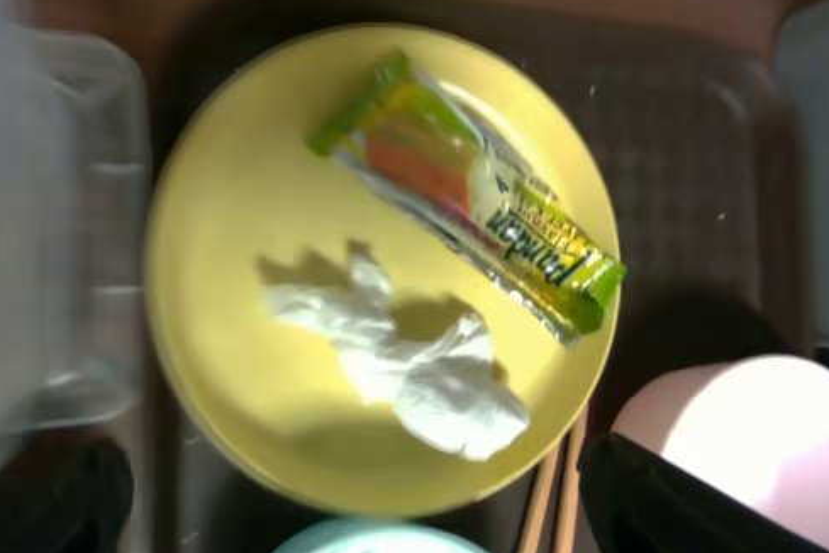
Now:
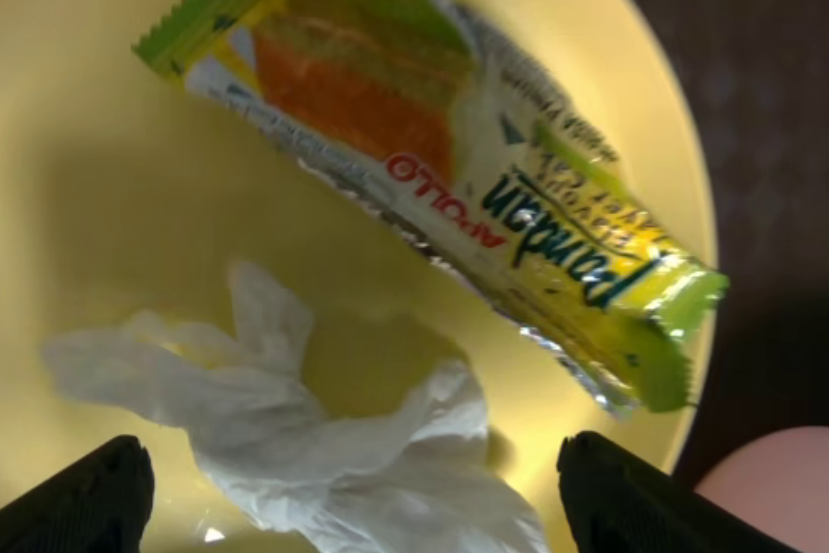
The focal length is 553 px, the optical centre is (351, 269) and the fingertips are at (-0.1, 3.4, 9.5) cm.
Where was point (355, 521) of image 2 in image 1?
[422, 388]
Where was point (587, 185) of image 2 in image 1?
[544, 214]
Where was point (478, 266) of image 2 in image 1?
[485, 259]
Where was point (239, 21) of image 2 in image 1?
[357, 128]
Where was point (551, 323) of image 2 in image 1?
[527, 291]
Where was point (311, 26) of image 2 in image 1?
[394, 130]
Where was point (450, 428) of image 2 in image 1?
[470, 351]
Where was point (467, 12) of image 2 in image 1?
[476, 121]
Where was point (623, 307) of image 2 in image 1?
[568, 285]
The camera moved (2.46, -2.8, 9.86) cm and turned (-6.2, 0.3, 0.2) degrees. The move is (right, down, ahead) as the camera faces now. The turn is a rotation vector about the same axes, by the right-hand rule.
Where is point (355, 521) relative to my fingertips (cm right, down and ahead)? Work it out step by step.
Same point in image 1: (422, 388)
Lens distortion: small
Without the rotation = (422, 388) rotated by (6.2, -0.3, -0.2) degrees = (418, 326)
Disparity in y = 326 - 521 = -195 px
Pixels from centre = 326 - 269 = 57 px
Depth = (focal length * move down - pixels from centre * move ahead) / disparity = (553 * (-2.8) - 57 * 9.86) / (-195) = (-1548.4 - 562.02) / (-195) = -2110.42 / (-195) = 10.8 cm
Right of the camera = (x - centre x) * depth / focal length = (355 - 351) * 10.8 / 553 = 0.1 cm
Down from the camera = (y - centre y) * depth / focal length = (521 - 269) * 10.8 / 553 = 4.9 cm
From the fingertips = (right, down, depth) - fingertips = (0.1, 4.9, 10.8) - (-0.1, 3.4, 9.5) = (0.2, 1.5, 1.3) cm
Between the fingers? no
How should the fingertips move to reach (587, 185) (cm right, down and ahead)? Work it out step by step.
Same point in image 1: (544, 214)
Lens distortion: small
Without the rotation = (544, 214) rotated by (6.2, -0.3, -0.2) degrees = (544, 152)
Disparity in x = 544 - 587 = -43 px
Pixels from centre = 544 - 351 = 193 px
Depth = (focal length * move right - pixels from centre * move ahead) / disparity = (553 * 2.46 - 193 * 9.86) / (-43) = (1360.38 - 1902.98) / (-43) = -542.6 / (-43) = 12.6 cm
Right of the camera = (x - centre x) * depth / focal length = (587 - 351) * 12.6 / 553 = 5.4 cm
Down from the camera = (y - centre y) * depth / focal length = (185 - 269) * 12.6 / 553 = -1.9 cm
From the fingertips = (right, down, depth) - fingertips = (5.4, -1.9, 12.6) - (-0.1, 3.4, 9.5) = (5.5, -5.3, 3.1) cm
Between the fingers? no
